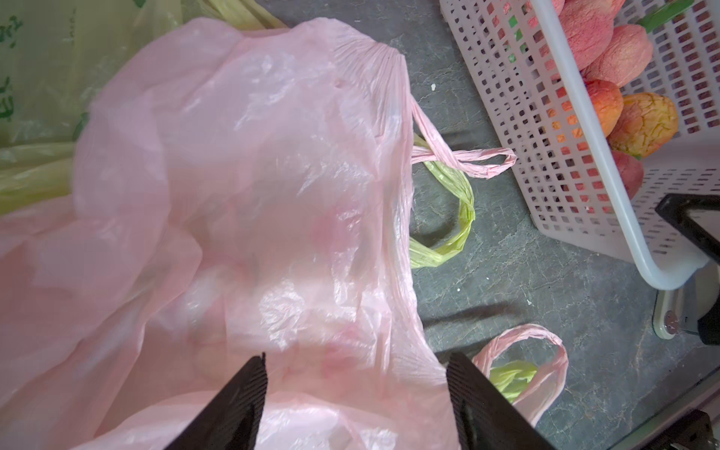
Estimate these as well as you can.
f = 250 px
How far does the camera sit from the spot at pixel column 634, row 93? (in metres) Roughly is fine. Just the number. 0.27
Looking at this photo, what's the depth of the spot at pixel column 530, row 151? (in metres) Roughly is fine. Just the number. 0.24
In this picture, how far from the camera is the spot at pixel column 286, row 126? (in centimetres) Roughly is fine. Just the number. 15
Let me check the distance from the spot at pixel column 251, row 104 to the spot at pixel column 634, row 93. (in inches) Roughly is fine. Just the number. 15
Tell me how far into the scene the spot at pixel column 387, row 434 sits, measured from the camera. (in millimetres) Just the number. 133
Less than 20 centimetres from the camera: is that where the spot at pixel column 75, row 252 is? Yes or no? yes
